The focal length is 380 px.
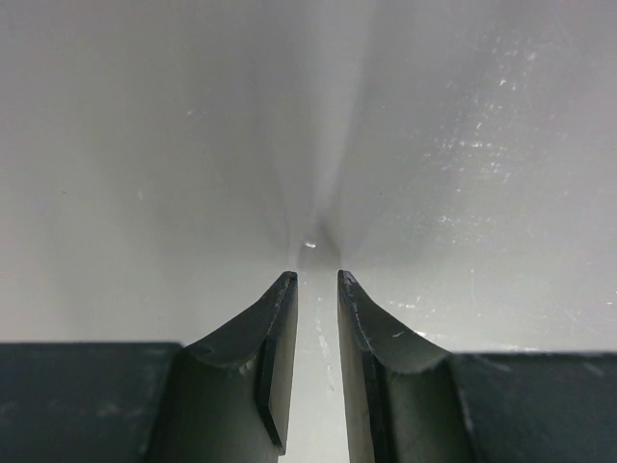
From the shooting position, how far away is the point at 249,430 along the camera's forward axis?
0.06m

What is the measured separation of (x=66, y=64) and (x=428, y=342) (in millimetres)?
135

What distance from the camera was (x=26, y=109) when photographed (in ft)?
0.42

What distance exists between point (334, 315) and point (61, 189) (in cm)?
12.4

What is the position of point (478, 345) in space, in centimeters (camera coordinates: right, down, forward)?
(7.9, 5.4, 17.9)

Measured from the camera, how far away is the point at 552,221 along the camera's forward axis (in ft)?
0.46

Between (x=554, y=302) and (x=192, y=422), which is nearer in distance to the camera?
(x=192, y=422)

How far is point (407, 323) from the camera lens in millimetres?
173

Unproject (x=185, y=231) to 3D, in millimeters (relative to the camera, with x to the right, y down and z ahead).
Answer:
(-52, 0, 152)

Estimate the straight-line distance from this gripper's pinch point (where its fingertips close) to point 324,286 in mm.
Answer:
16

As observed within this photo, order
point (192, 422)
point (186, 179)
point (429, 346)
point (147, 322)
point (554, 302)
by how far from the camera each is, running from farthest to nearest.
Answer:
point (147, 322), point (554, 302), point (186, 179), point (429, 346), point (192, 422)

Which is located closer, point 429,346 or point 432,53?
point 429,346

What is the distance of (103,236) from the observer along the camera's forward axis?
6.16 inches

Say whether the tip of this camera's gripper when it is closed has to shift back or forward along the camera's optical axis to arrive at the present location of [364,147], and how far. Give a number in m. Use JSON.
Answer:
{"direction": "back", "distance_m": 0.020}

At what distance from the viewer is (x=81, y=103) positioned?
4.95 inches

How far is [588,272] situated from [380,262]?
85 millimetres

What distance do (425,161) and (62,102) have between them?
0.12 metres

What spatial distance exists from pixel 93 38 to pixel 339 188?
9.2 centimetres

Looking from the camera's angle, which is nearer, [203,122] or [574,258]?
[203,122]

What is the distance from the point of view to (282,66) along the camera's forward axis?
116 mm

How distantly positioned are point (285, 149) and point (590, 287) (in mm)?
138

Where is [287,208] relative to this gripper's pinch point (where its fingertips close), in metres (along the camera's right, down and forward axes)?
(-0.011, -0.028, -0.005)

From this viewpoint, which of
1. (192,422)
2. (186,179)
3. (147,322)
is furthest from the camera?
(147,322)

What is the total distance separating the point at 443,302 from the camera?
0.542 feet

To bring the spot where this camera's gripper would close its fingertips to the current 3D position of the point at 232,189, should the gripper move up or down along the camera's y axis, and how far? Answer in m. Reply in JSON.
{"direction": "up", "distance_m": 0.035}

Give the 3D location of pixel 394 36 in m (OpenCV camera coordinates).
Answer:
(0.024, -0.057, 0.110)

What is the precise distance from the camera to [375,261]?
0.15 metres
